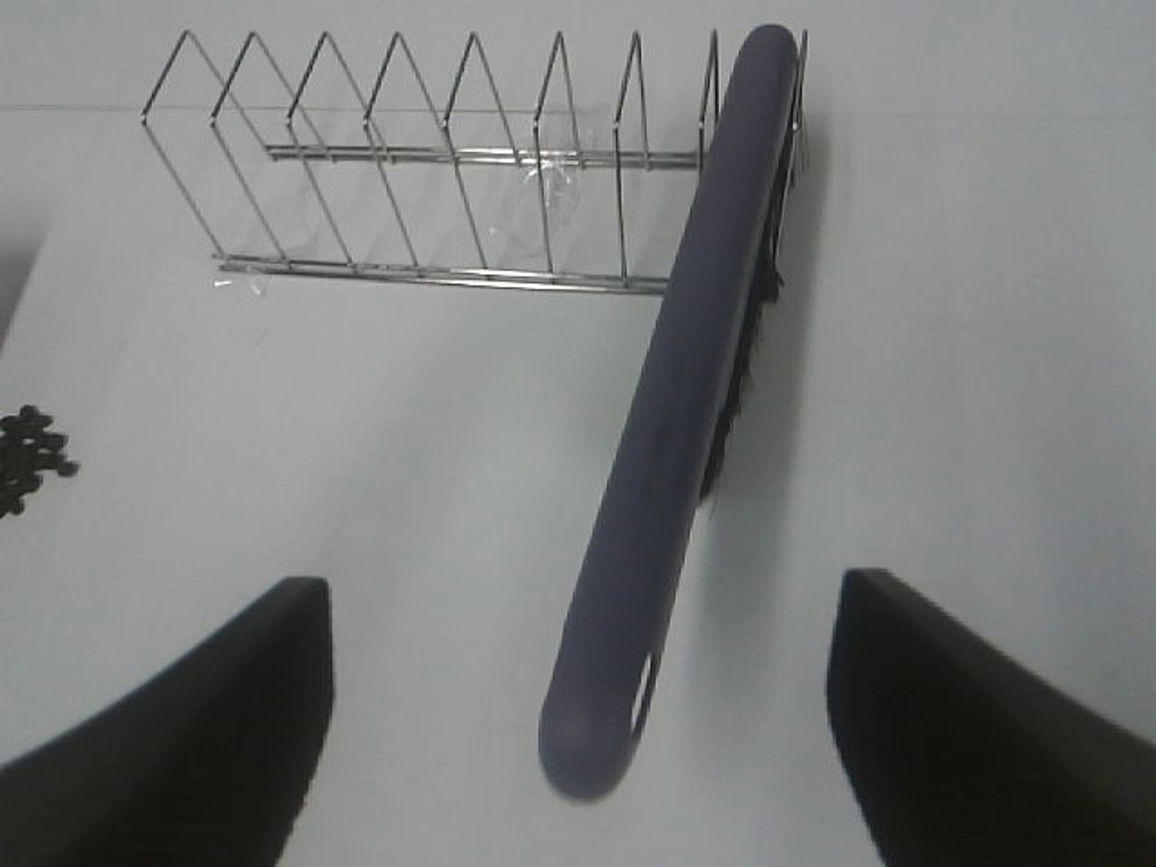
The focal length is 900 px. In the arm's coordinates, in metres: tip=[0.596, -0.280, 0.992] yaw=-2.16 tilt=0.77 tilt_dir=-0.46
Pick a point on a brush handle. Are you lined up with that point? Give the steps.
Brush handle: at (627, 578)
Spot straight below the gripper: (628, 708)
Error right in the picture ≈ 0.001 m
Error up in the picture ≈ 0.035 m
Picture right, in the arm's axes = (cos(yaw), sin(yaw)) = (cos(-2.16), sin(-2.16)) = (-0.556, -0.831)
Picture up, in the arm's axes = (-sin(yaw), cos(yaw)) = (0.831, -0.556)
Move = error right × picture right + error up × picture up = 0.001 × (-0.556, -0.831) + 0.035 × (0.831, -0.556) = (0.029, -0.020) m
Goal = tip + move = (0.596, -0.280) + (0.029, -0.020) = (0.625, -0.300) m
Length of the move = √(0.029² + (-0.020)²) = 0.035 m
Lined up (within 0.02 m)? 0.035 ≥ 0.02, so no
